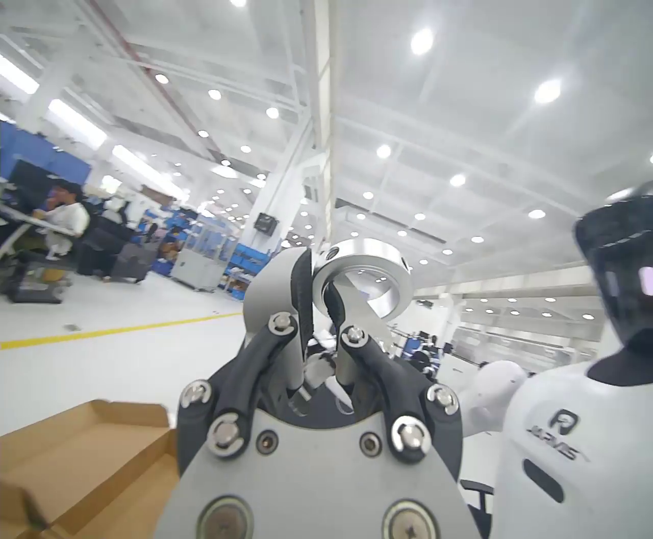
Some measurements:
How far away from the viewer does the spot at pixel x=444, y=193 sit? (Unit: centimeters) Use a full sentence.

The distance between the lens and the spot at pixel x=444, y=193 is 580 centimeters.

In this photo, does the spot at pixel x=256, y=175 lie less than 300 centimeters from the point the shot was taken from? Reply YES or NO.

NO

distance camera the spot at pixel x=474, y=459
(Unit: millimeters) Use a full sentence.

The estimated depth of the spot at pixel x=474, y=459 from the camera is 2906 millimeters.

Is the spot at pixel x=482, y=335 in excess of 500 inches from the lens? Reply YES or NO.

NO

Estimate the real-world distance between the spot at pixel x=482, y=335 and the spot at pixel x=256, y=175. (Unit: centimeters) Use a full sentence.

A straight line from the spot at pixel x=482, y=335 to the spot at pixel x=256, y=175 would be 869 centimeters long.

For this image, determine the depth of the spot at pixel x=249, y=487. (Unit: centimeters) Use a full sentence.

The spot at pixel x=249, y=487 appears at a camera distance of 5 centimeters.

